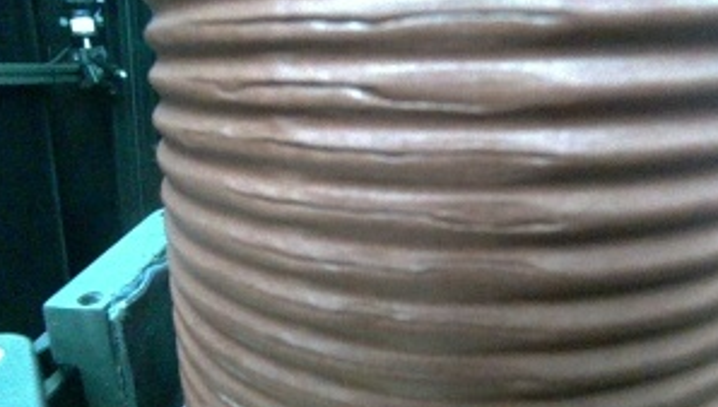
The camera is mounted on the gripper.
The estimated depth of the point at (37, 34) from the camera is 3.7 feet.
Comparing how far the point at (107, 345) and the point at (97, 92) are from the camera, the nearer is the point at (107, 345).
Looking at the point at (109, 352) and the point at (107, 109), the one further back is the point at (107, 109).
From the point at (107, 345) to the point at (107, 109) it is 4.6 feet.
